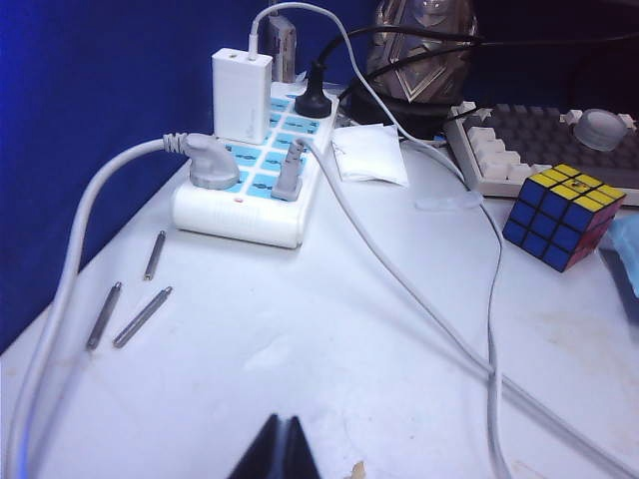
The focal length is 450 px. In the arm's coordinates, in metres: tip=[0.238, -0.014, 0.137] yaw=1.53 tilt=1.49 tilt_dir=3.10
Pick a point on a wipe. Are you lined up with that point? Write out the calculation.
Wipe: at (366, 149)
Going straight down, the gripper lands: below the picture
Offset right in the picture ≈ 0.053 m
Offset up in the picture ≈ 0.390 m
Picture right, in the arm's axes = (cos(yaw), sin(yaw)) = (cos(1.53), sin(1.53)) = (0.041, 0.999)
Picture up, in the arm's axes = (-sin(yaw), cos(yaw)) = (-0.999, 0.041)
Move = offset right × picture right + offset up × picture up = 0.053 × (0.041, 0.999) + 0.390 × (-0.999, 0.041) = (-0.387, 0.069) m
Goal = tip + move = (0.238, -0.014) + (-0.387, 0.069) = (-0.149, 0.055) m
Distance to move = √((-0.387)² + 0.069²) = 0.393 m
Lined up (within 0.02 m)? 0.393 ≥ 0.02, so no
